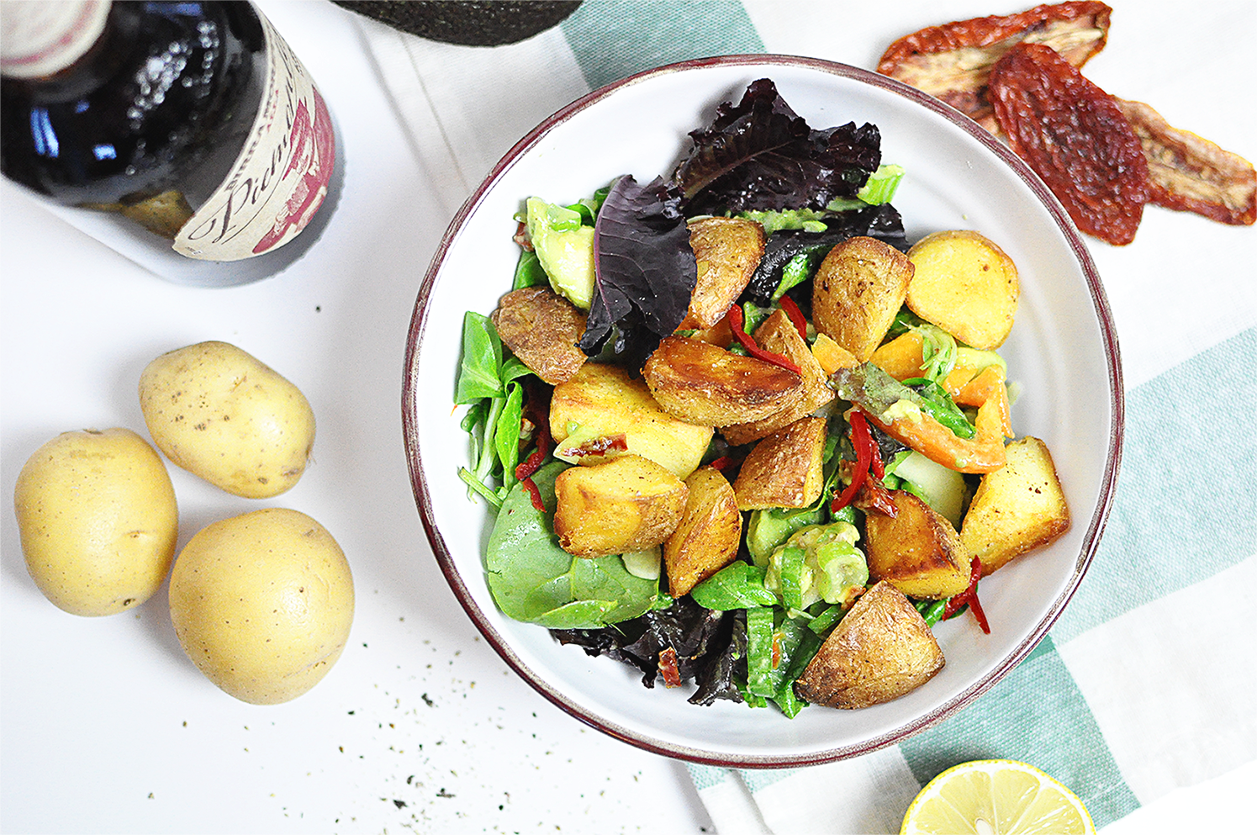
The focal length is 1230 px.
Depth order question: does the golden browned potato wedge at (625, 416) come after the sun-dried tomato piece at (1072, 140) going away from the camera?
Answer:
no
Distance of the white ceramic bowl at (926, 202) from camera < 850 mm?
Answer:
yes
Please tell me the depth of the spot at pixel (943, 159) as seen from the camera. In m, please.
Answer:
0.358 m
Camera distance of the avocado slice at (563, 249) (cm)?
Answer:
34.4 cm
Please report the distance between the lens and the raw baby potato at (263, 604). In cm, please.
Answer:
37.5 cm
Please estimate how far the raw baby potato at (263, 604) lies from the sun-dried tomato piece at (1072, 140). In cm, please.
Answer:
29.8 cm
